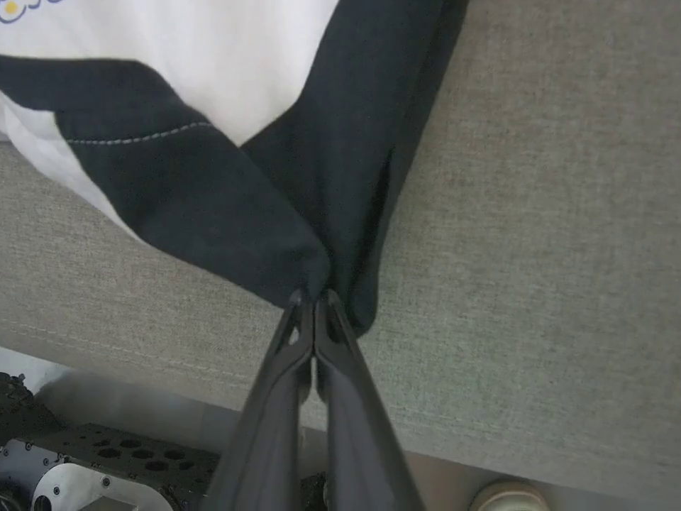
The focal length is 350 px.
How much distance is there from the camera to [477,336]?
0.417ft

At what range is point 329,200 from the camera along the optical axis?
115 mm

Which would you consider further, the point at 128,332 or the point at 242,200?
the point at 128,332

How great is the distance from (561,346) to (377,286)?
0.217 feet

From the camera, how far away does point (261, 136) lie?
0.399ft

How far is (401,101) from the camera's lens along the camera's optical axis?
0.113 m

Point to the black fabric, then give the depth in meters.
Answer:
(259, 213), 0.115 meters

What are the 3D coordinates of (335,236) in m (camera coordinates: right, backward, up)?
(-0.002, -0.115, 0.006)

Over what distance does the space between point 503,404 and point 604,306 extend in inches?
1.87

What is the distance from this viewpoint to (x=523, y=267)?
123 millimetres

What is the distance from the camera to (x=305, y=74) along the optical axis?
0.117m

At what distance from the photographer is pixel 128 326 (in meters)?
0.145

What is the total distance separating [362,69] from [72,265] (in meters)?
0.146

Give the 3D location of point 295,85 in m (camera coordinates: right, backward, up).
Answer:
(-0.016, -0.118, 0.058)

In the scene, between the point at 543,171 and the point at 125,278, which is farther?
the point at 125,278

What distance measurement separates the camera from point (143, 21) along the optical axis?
4.95 inches

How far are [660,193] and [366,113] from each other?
0.320ft
